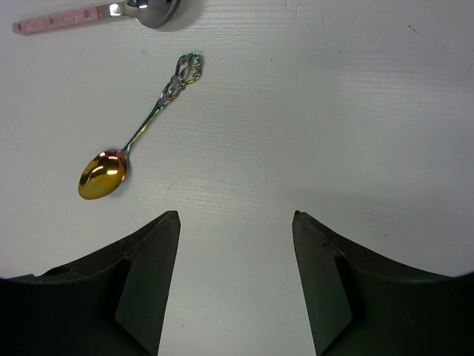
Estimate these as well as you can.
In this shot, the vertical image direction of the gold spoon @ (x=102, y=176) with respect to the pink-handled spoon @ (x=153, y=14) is down.
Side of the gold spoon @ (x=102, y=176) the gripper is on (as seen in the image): right
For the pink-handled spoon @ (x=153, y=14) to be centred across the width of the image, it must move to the right.
